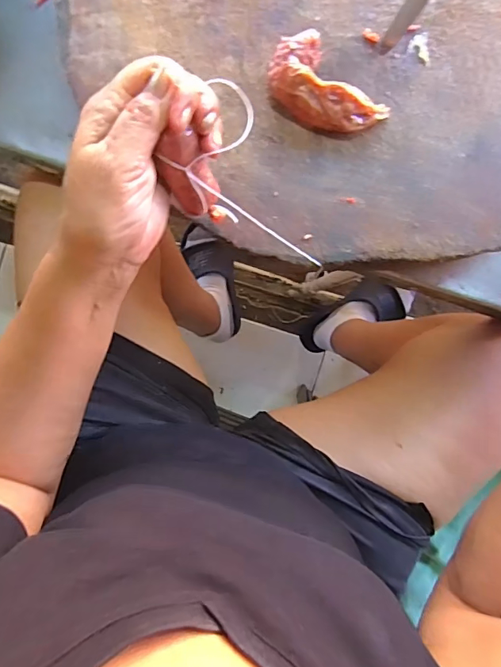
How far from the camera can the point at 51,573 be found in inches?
8.60

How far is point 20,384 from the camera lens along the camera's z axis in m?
0.299

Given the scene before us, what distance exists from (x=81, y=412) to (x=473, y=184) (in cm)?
35.5

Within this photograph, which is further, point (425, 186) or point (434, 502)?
point (434, 502)

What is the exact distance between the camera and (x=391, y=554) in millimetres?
451

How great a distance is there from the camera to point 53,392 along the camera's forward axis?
1.037ft

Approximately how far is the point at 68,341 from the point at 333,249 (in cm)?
20.1

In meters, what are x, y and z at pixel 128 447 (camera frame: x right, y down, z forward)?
(-0.109, 0.101, 0.409)

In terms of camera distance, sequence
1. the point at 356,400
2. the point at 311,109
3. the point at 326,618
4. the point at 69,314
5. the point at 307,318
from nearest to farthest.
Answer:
the point at 326,618 < the point at 69,314 < the point at 311,109 < the point at 356,400 < the point at 307,318

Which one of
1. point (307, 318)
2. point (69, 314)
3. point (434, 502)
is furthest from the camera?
point (307, 318)

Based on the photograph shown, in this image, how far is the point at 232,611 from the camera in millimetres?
223

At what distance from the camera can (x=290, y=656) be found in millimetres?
211

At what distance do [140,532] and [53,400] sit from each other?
0.399ft

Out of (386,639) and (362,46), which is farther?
(362,46)

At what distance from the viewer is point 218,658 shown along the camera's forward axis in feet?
0.655

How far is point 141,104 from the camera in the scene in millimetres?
249

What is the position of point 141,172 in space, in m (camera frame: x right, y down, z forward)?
(-0.061, -0.091, 0.258)

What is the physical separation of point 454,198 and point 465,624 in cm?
31.8

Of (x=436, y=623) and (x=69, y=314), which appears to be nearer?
(x=69, y=314)

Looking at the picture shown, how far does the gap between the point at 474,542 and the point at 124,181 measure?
382mm

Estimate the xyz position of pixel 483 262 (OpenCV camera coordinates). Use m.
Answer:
(0.234, -0.071, 0.462)

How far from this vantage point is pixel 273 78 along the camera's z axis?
1.080 feet
